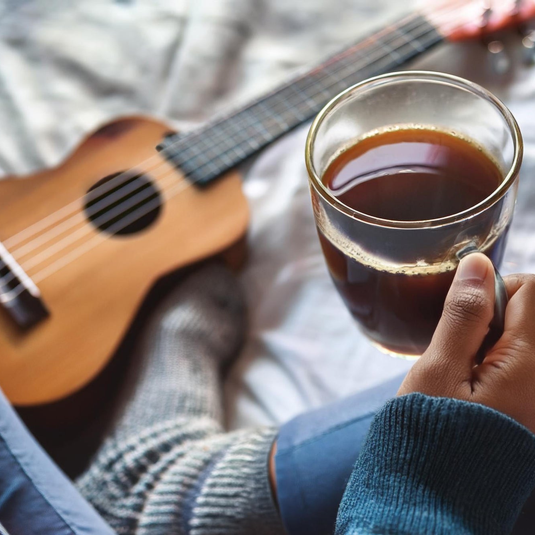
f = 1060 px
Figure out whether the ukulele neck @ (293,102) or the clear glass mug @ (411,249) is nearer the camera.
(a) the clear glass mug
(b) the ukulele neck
a
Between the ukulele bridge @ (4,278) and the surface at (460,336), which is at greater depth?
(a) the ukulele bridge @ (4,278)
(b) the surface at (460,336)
a
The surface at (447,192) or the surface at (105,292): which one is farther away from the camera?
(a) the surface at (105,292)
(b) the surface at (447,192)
a
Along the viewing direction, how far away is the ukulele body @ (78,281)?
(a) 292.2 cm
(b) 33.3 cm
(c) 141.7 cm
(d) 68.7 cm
d
